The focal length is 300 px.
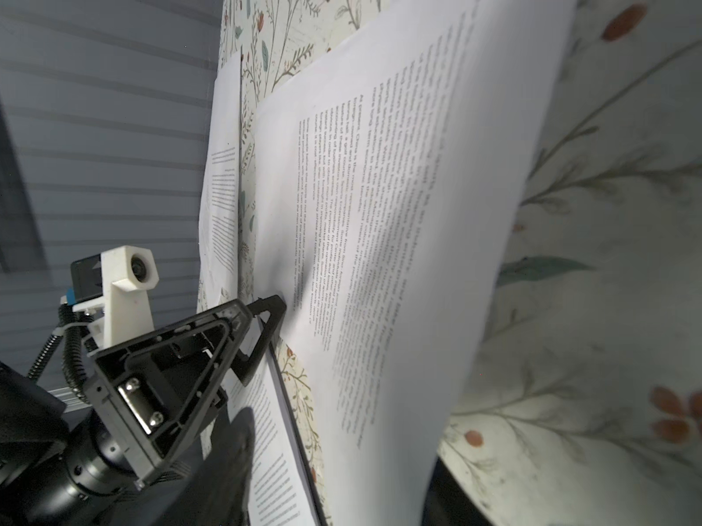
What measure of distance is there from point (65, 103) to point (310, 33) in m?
0.434

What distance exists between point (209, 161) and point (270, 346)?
13.99 inches

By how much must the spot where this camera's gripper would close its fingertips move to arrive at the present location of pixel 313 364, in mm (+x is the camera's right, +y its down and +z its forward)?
(-19, 24, 130)

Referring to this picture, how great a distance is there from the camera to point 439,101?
0.402 ft

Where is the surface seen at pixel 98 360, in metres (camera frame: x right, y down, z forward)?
(-0.130, 0.047, 0.141)

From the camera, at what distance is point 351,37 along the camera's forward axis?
0.165 m

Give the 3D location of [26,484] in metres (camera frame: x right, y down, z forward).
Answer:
(-0.213, 0.137, 0.177)

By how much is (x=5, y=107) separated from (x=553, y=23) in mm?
610

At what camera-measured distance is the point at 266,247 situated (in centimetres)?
29.5

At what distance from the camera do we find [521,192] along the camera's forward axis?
10.1cm

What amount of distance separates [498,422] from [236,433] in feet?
0.298

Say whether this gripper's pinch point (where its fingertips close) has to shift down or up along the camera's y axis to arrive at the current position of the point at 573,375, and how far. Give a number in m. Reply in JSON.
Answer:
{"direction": "up", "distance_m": 0.018}

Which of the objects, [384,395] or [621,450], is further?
[384,395]

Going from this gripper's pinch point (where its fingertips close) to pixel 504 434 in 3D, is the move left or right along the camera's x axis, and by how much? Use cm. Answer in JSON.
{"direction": "right", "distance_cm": 6.4}

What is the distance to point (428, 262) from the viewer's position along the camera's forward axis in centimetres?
13.2

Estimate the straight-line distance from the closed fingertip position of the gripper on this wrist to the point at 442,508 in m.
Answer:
0.038

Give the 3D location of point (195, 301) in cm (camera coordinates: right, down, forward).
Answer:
(-42.2, 9.8, 76.3)

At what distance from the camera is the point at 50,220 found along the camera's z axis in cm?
46.9

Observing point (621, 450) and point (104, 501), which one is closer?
point (621, 450)

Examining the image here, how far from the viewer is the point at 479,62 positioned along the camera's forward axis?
0.356ft

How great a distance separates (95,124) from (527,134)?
1.899ft

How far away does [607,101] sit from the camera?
0.272ft

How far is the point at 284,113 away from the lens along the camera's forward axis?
24.1 cm

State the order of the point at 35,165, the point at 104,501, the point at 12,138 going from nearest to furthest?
the point at 104,501 < the point at 12,138 < the point at 35,165

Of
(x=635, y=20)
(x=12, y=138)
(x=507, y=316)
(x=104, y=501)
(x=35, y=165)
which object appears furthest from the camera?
(x=35, y=165)

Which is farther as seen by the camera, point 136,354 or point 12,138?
point 12,138

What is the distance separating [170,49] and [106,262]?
37.9 centimetres
